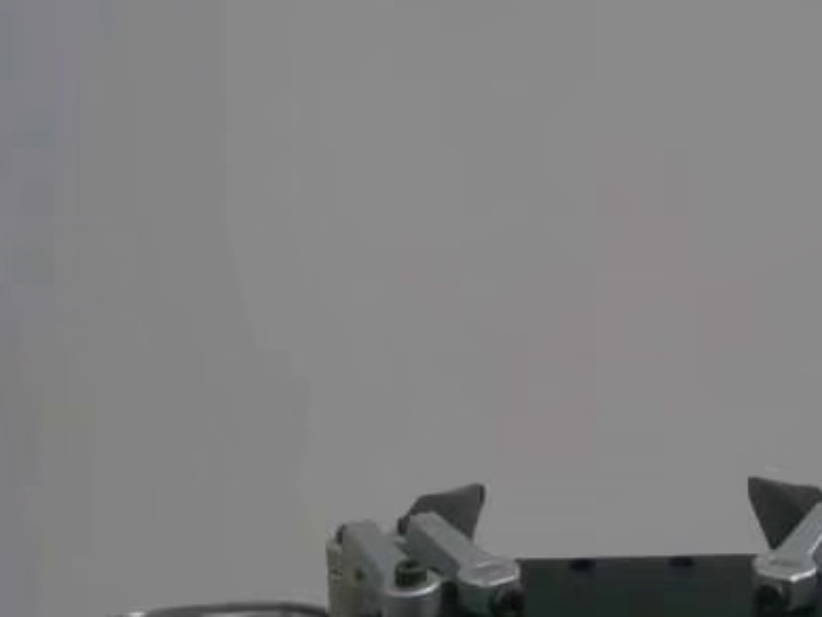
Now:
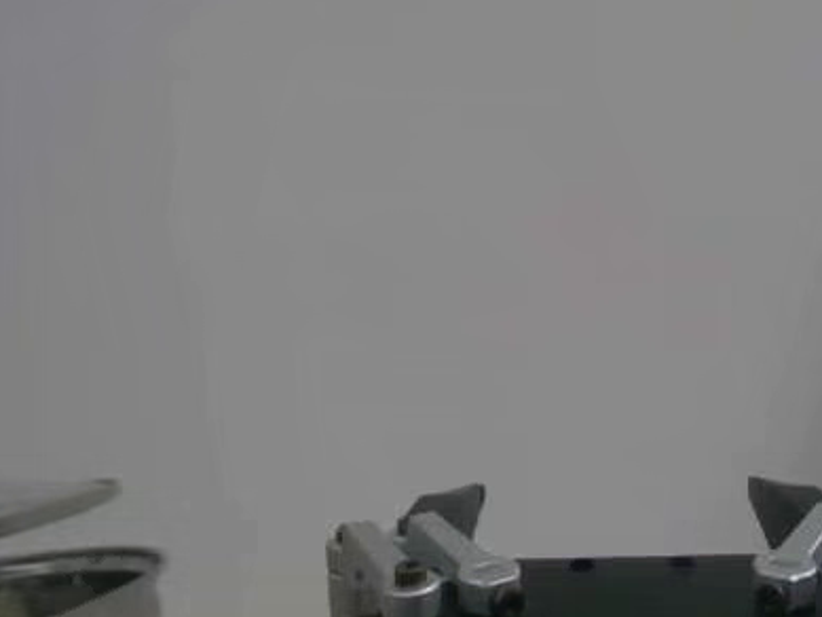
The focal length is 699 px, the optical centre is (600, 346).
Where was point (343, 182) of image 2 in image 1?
[478, 252]
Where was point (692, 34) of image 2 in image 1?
[811, 100]
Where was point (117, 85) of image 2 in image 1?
[282, 169]
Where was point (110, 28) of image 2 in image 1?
[278, 119]
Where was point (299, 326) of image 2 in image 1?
[437, 388]
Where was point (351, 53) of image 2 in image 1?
[487, 132]
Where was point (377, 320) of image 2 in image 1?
[508, 382]
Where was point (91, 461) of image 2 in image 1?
[254, 510]
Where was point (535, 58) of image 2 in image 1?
[658, 129]
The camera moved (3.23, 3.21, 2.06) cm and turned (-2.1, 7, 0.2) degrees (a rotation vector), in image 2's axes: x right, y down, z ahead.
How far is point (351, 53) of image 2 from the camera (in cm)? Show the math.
In image 1: (487, 132)
Lens distortion: small
Without the rotation = (487, 132) rotated by (2.1, -7, -0.2) degrees = (394, 98)
Shift in y = 98 - 53 = 45 px
Pixels from centre = 98 - 346 = -248 px
Depth = (focal length * move down - pixels from centre * move ahead) / shift = (699 * 3.21 - (-248) * 2.06) / 45 = (2243.79 - (-510.88)) / 45 = 2754.67 / 45 = 61.2 cm
